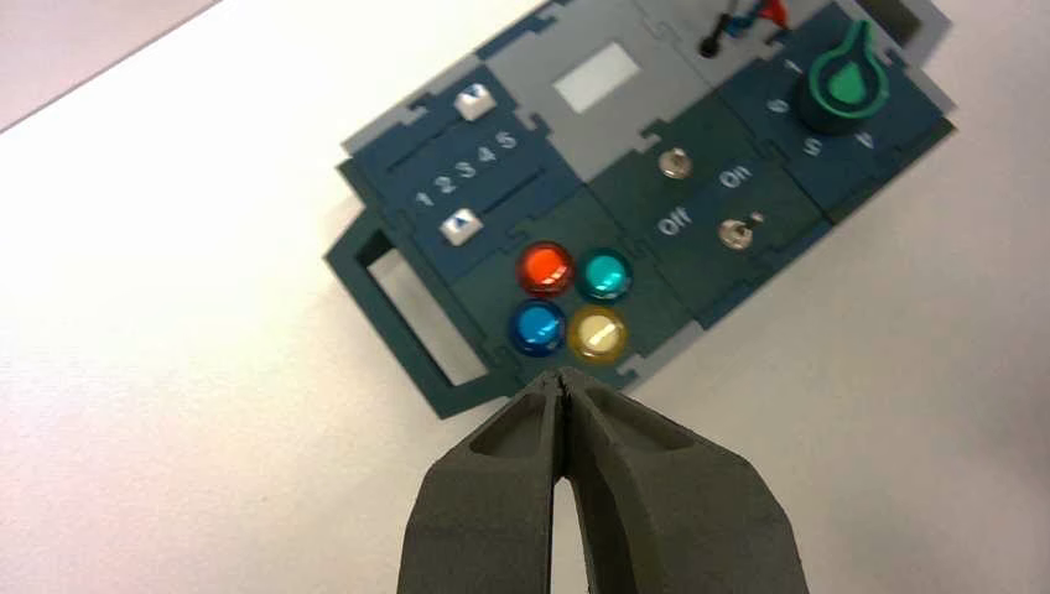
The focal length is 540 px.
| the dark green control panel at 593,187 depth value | 31.2 centimetres. |
